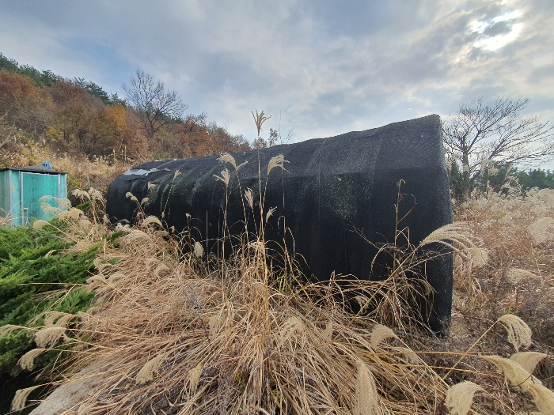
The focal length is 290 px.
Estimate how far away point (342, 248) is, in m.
4.390
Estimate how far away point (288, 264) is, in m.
5.033
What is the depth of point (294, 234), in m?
4.924
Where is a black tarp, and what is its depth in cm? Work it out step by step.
Location: (316, 198)
Opposite edges: (109, 189), (449, 205)
Apparent size = √((449 - 109)² + (205 - 189)²) = 340 px
Real size ≈ 550.4 cm
Distance from the camera = focal length · real size / apparent size = 290 · 550.4 / 340 = 469.5 cm
